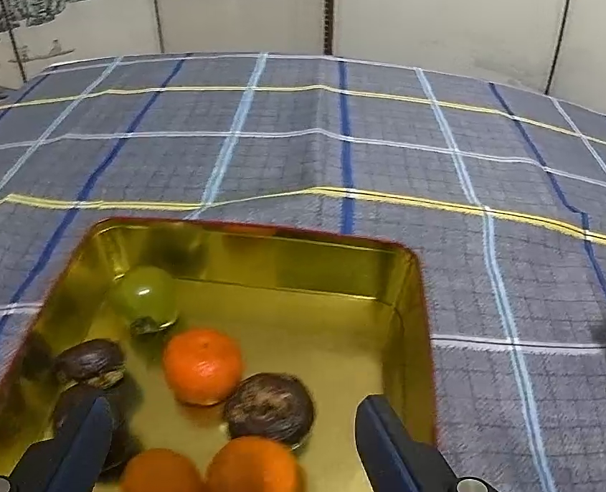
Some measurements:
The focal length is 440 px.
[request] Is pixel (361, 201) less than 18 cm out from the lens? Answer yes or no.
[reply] no
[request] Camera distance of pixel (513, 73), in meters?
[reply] 0.833 m
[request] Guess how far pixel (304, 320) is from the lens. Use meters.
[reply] 0.244 m
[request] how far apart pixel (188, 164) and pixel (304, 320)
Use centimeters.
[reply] 18.2 cm
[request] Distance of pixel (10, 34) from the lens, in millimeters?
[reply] 1019 mm
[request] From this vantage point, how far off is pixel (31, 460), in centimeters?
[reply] 6.8 cm
